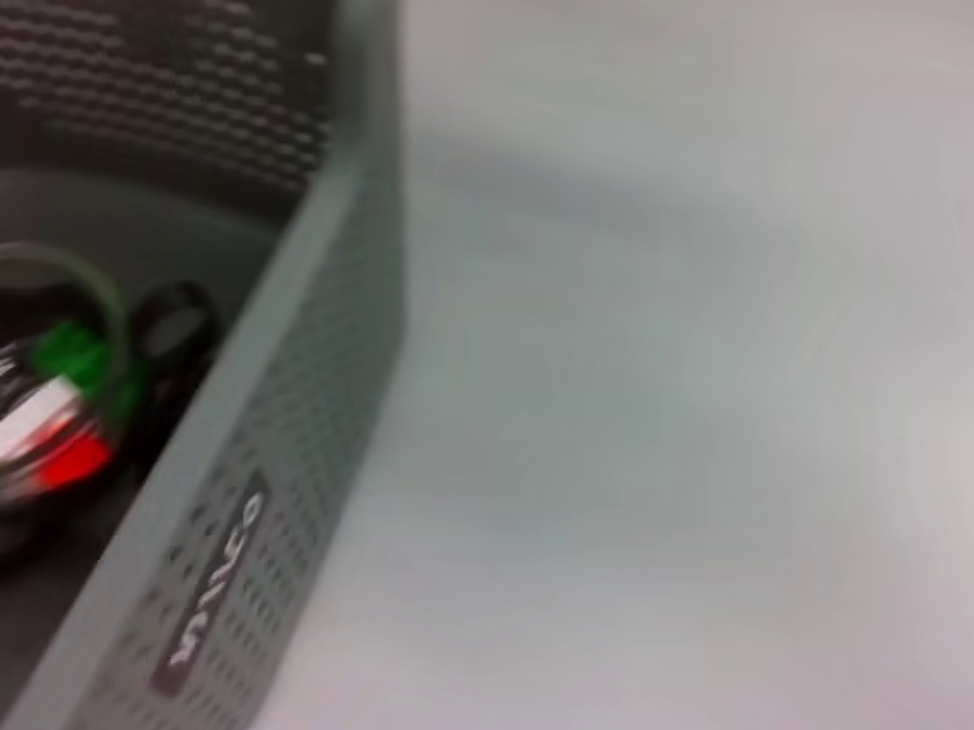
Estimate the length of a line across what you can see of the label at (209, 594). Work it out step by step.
Physical size ≈ 5.7 cm
Edge pixels: (161, 693), (265, 483)
Size in pixels = sqrt((265 - 161)^2 + (693 - 483)^2) = 234 px
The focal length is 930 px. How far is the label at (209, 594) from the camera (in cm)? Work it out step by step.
Distance = focal length * physical size / size in pixels = 930 * 5.7 / 234 = 22.7 cm
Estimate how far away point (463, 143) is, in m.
0.445
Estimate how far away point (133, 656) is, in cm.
20.3
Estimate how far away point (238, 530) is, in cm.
24.0
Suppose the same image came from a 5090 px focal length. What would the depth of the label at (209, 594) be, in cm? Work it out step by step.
Distance = focal length * physical size / size in pixels = 5090 * 5.7 / 234 = 124.0 cm
